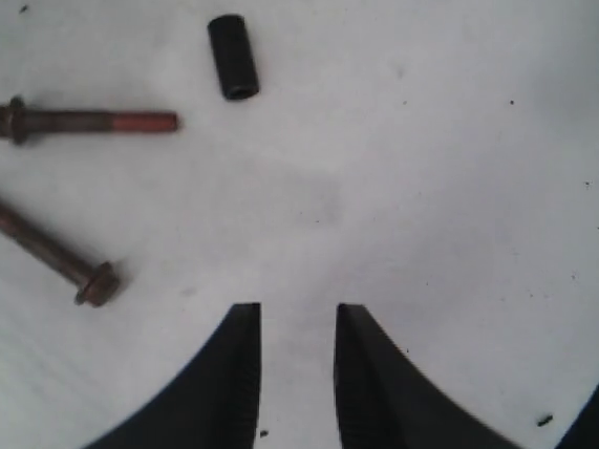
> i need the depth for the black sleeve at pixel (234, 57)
about 0.25 m
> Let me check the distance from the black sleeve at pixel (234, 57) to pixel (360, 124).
about 0.07 m
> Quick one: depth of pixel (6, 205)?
about 0.24 m
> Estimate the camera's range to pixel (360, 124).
about 0.27 m
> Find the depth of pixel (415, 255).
about 0.26 m
